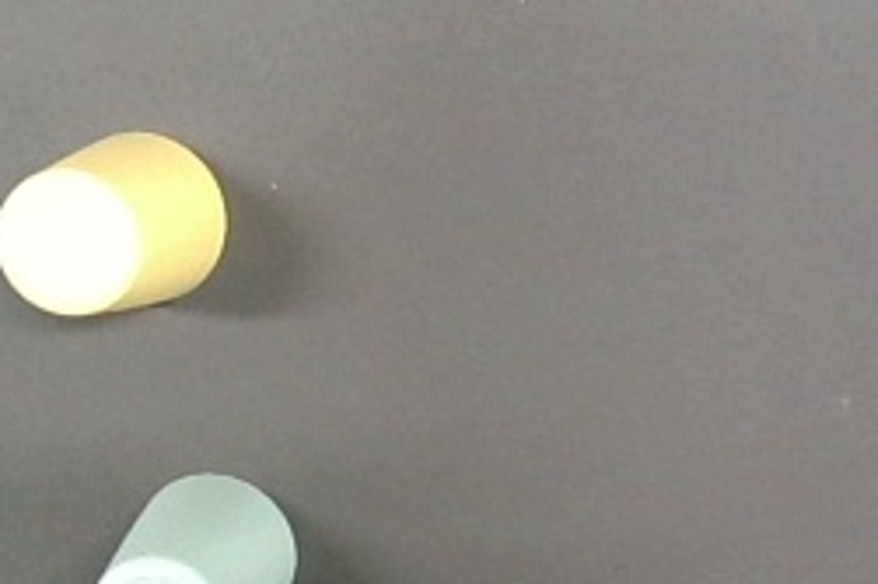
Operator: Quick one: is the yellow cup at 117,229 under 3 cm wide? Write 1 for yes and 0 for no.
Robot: 0
